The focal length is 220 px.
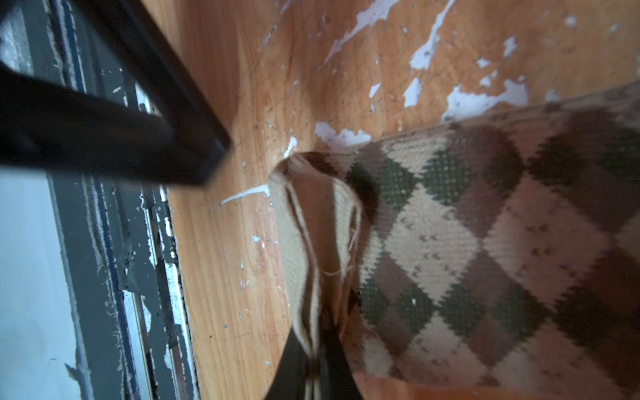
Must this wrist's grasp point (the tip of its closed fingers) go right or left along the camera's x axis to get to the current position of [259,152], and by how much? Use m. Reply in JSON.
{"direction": "left", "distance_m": 0.024}

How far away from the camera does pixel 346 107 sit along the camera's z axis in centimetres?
9.0

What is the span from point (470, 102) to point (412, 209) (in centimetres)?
4.0

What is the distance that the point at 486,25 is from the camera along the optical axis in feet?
0.237

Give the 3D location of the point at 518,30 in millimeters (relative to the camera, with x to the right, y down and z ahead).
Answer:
(64, -48, 70)

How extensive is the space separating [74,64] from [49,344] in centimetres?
22.7

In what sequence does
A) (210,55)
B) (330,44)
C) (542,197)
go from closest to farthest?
(542,197)
(330,44)
(210,55)

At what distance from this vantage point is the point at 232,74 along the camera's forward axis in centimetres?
10.7

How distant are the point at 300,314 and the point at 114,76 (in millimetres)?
176

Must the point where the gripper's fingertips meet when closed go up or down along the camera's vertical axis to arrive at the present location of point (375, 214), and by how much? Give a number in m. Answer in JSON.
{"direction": "up", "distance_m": 0.044}

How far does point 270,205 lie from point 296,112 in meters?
0.041

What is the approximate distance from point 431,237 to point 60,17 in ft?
0.844

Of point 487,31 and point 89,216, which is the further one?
point 89,216

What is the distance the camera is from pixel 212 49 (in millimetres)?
110

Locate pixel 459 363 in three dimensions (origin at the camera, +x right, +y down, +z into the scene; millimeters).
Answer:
(49, 53, 75)

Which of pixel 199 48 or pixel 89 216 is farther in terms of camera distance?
pixel 89 216

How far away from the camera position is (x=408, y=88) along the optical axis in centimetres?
8.2

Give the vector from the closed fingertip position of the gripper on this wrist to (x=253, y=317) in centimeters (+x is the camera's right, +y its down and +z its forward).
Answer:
(-3.0, 0.9, 2.2)

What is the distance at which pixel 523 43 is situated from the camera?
0.070 m

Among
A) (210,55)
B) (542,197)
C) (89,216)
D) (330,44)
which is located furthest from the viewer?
(89,216)

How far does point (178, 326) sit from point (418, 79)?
0.181 m

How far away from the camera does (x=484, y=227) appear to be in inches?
2.60

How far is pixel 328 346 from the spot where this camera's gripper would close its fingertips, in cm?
2.4

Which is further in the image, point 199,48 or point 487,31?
point 199,48

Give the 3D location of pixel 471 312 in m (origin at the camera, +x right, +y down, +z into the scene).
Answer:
(0.050, 0.035, 0.071)

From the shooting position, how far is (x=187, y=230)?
127 millimetres

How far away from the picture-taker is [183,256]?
130 mm
